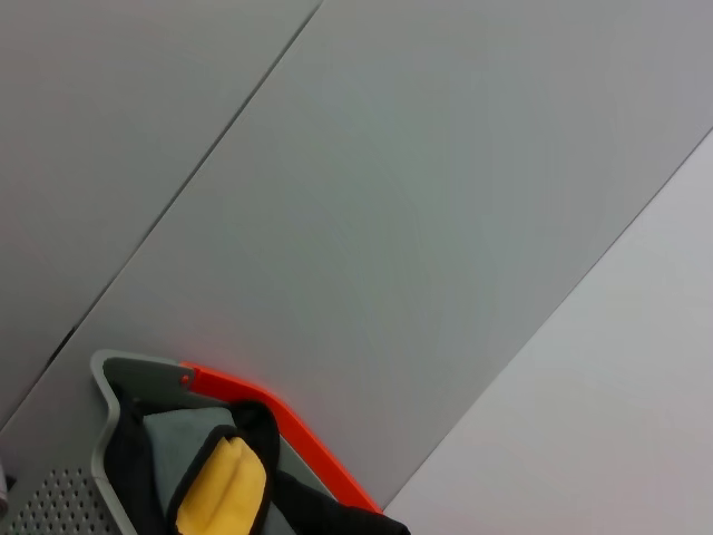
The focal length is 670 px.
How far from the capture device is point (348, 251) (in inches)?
26.71

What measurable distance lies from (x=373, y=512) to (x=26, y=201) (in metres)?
0.414

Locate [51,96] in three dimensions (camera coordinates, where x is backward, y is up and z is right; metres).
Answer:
(-0.558, 0.141, -0.256)

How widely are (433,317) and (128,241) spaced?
32.1 centimetres

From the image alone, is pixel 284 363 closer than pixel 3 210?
No

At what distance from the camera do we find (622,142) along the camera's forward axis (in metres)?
0.705

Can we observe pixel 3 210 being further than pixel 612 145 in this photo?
No

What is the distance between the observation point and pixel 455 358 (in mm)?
758

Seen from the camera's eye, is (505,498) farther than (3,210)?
Yes

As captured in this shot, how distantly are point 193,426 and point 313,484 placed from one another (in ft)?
0.662

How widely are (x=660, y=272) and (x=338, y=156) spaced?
1.163ft

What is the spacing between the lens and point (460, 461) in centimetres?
76.4

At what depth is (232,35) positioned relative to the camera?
578 mm

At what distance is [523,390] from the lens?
2.463ft

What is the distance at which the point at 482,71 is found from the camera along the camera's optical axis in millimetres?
643

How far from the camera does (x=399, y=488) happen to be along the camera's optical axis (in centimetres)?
80.2

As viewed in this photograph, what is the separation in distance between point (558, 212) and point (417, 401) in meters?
0.261

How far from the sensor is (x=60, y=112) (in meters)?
0.563

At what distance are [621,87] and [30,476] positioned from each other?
637mm

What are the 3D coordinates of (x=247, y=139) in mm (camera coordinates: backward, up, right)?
(-612, 117, -105)

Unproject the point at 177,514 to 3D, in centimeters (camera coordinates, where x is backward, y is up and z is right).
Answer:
(-46.4, -16.7, -12.7)
